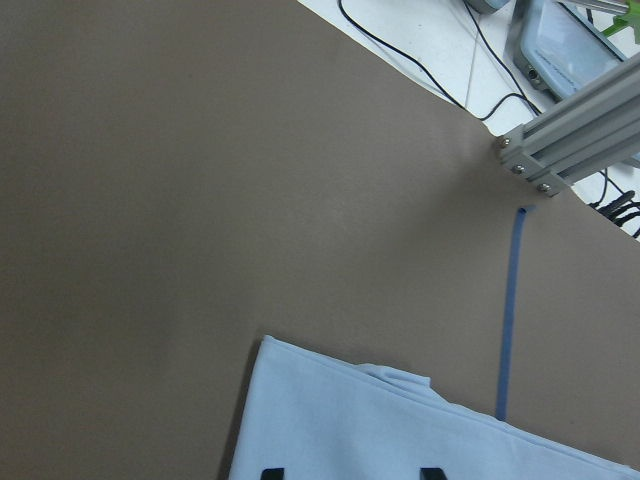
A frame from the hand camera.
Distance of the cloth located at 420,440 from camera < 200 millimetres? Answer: No.
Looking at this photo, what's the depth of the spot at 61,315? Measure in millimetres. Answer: 211 millimetres.
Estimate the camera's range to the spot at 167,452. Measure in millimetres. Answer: 213 millimetres.
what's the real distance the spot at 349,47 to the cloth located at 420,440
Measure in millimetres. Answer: 287 millimetres.
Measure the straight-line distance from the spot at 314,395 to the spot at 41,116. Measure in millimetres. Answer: 203 millimetres.
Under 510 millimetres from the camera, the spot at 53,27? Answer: Yes.
